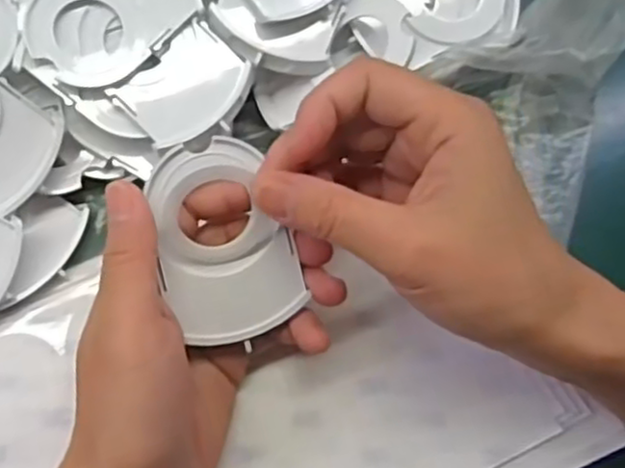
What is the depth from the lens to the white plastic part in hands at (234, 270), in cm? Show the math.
Edges: (183, 147), (247, 341)
Actual span parallel to the image plane ≈ 7.8 cm
Span in the image = √((247 - 183)² + (341 - 147)²) = 204 px
Focal length ≈ 720 px
Distance = focal length · actual span / span in the image = 720 · 7.8 / 204 = 27.5 cm
